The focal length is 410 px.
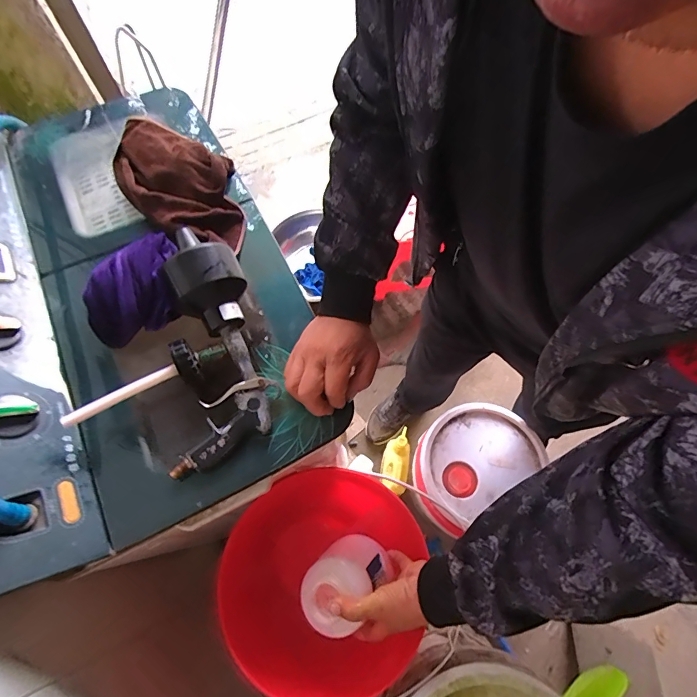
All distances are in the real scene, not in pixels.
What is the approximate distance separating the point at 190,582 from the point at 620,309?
88.9cm

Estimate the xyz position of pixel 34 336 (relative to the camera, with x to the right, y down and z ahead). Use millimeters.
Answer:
(-413, -16, 533)

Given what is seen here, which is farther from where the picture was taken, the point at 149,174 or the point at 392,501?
the point at 392,501

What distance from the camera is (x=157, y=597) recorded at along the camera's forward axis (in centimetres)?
72.4

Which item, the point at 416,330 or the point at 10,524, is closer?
the point at 10,524

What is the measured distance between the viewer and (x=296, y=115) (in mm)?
2005

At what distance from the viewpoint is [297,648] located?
62.7cm

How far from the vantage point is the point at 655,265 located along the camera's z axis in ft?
0.72

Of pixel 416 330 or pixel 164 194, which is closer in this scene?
pixel 164 194

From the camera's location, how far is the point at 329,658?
60.7 cm

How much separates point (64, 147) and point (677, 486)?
92.2 centimetres

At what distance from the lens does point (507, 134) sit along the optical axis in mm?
262

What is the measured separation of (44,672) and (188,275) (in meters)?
0.46

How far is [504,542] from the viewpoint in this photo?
39.5 cm

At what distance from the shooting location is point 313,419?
0.52 metres

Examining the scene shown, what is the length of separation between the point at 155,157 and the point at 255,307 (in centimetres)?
29.4

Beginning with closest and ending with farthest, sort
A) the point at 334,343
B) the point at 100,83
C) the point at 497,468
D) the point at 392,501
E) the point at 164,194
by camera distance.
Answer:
the point at 334,343 < the point at 164,194 < the point at 392,501 < the point at 497,468 < the point at 100,83

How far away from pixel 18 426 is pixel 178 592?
1.636 feet

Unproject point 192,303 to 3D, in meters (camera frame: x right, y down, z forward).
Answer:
(-0.187, -0.054, 0.486)

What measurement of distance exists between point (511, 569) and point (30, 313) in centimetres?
66.1

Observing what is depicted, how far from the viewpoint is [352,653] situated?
1.980 ft

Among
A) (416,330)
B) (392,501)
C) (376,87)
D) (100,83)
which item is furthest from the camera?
(416,330)

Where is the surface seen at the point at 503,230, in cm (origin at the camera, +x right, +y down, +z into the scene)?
(12.9, -9.8, 33.8)
